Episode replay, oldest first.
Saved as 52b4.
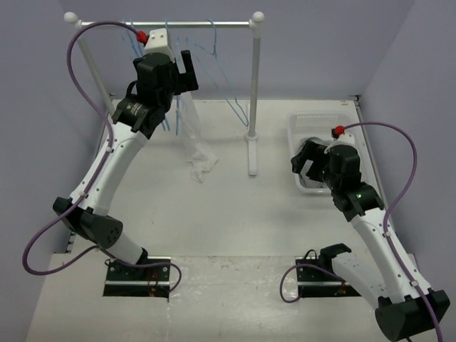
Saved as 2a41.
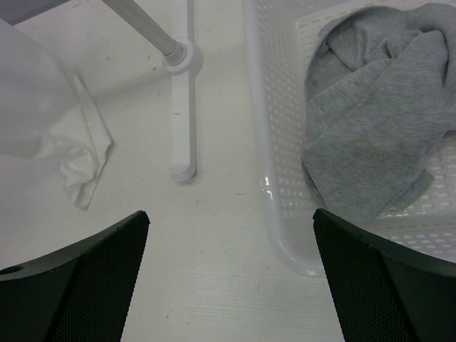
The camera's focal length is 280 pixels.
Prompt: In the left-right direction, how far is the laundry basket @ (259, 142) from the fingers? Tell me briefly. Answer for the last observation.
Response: About 1.0 inches to the right.

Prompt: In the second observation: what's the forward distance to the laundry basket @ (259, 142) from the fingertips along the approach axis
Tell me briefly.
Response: About 4.1 inches.

